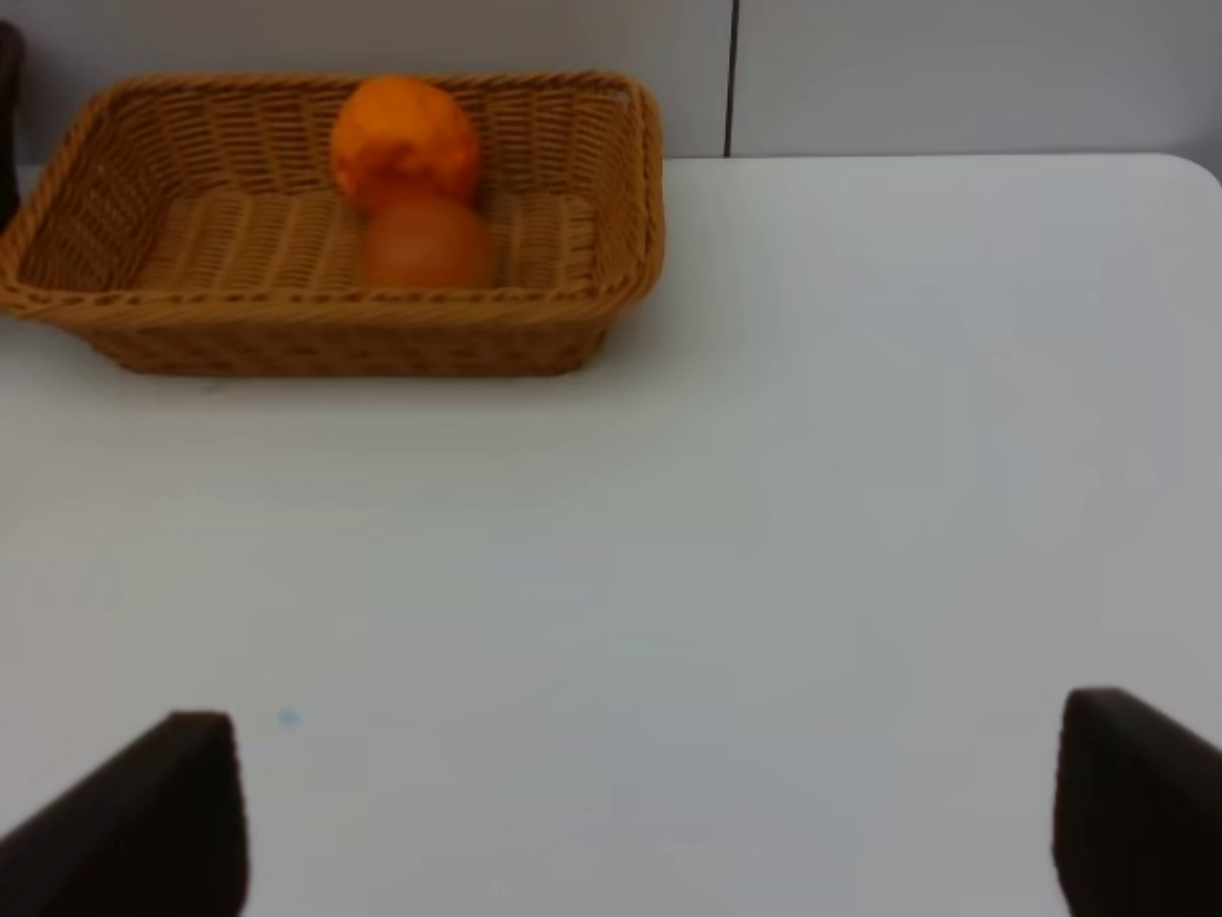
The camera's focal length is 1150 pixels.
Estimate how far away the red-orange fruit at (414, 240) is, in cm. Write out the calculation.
Physical size ~ 6.0 cm
Endpoints: (361, 240), (489, 240)
Size in the image = 489 - 361 = 128 px
Depth = focal length * physical size / size in the image = 1150 * 6.0 / 128 = 53.9 cm
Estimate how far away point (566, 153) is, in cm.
63.5
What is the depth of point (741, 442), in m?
0.52
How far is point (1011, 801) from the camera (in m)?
0.40
